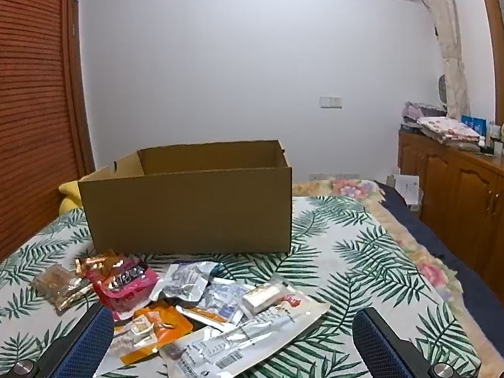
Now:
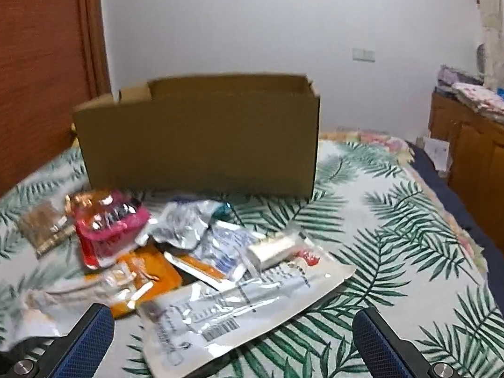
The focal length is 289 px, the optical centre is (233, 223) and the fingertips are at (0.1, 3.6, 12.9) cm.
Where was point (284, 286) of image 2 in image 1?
[274, 324]
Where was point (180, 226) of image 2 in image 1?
[186, 284]
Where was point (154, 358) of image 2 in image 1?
out of view
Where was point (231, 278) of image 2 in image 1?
[231, 321]
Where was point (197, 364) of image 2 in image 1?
out of view
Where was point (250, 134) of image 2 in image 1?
[235, 203]
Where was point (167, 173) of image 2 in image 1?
[165, 238]
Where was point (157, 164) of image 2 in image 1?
[157, 231]
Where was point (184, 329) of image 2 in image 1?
[202, 361]
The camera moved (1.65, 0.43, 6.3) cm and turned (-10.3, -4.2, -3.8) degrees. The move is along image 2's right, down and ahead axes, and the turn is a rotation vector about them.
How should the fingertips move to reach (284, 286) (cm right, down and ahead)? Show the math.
Same point in image 1: (274, 324)
Lens distortion: too large to triangulate
Estimated depth ≈ 20.4 cm
Right of the camera ≈ 3.7 cm
Down from the camera ≈ 4.6 cm
Offset = (right, down, depth) − fingertips = (3.7, 4.6, 20.4) − (0.1, 3.6, 12.9) = (3.6, 1.0, 7.5) cm
Between the fingers? no
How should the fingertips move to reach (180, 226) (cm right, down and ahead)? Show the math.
Same point in image 1: (186, 284)
Lens distortion: small
Corrected for the turn = (186, 284) rotated by (10.3, 4.2, 3.8) degrees = (206, 228)
Parallax in x = 206 − 180 = 26 px
Pixels from centre = 206 − 233 = -27 px
Depth = (focal length × move right − pixels from centre × move ahead) ÷ parallax = (289 × 1.65 − (-27) × 6.3) ÷ 26 = (476.85 − (-170.1)) ÷ 26 = 646.95 ÷ 26 = 24.9 cm
Right of the camera = (x − centre x) × depth ÷ focal length = (180 − 233) × 24.9 ÷ 289 = -4.6 cm
Down from the camera = (y − centre y) × depth ÷ focal length = (226 − 223) × 24.9 ÷ 289 = 0.3 cm
Offset = (right, down, depth) − fingertips = (-4.6, 0.3, 24.9) − (0.1, 3.6, 12.9) = (-4.7, -3.3, 12.0) cm
Between the fingers? no
